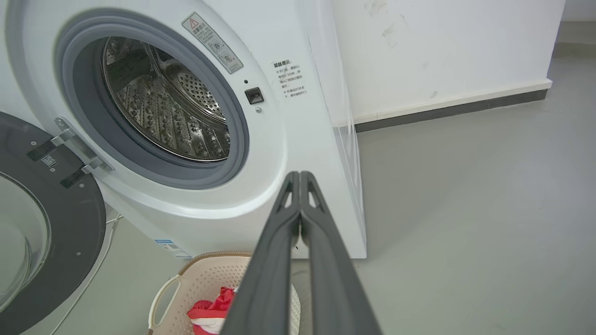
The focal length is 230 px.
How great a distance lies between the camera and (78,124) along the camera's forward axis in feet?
1.420

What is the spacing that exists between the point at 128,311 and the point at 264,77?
2.828 feet

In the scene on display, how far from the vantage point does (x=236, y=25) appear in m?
0.254

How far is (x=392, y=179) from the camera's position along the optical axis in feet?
2.462

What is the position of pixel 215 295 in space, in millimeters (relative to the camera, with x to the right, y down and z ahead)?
(-223, 364, 619)

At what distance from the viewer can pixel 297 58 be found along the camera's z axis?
268 mm

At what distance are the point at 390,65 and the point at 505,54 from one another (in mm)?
362

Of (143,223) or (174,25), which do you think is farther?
(143,223)

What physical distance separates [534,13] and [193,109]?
43.80 inches

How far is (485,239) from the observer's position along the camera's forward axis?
523 millimetres

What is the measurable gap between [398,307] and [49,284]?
0.735m

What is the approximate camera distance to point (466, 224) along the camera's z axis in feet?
1.851

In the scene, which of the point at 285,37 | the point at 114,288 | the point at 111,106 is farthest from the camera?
the point at 114,288

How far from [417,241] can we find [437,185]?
0.201m

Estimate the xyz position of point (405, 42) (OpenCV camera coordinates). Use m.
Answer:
(0.363, -0.406, 0.749)

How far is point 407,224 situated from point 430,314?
21.9 centimetres

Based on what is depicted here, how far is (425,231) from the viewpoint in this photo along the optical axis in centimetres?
58.6

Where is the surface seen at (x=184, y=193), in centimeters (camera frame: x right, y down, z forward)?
(-26.1, 7.0, 52.8)

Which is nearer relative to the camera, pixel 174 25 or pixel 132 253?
pixel 174 25

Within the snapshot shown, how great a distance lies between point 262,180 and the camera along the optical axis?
45.0 centimetres

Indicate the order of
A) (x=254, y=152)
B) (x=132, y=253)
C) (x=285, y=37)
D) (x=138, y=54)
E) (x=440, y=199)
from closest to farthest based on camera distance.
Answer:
(x=285, y=37) → (x=254, y=152) → (x=138, y=54) → (x=440, y=199) → (x=132, y=253)

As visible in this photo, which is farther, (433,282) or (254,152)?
(433,282)

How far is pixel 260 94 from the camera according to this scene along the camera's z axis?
0.325m
